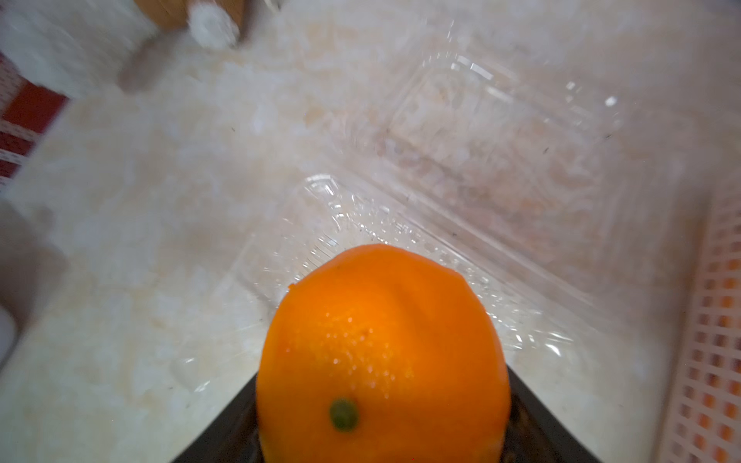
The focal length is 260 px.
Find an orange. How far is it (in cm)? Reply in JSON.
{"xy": [382, 375], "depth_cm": 6.3}
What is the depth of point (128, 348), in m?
0.219
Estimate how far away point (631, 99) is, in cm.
20.2
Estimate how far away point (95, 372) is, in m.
0.219
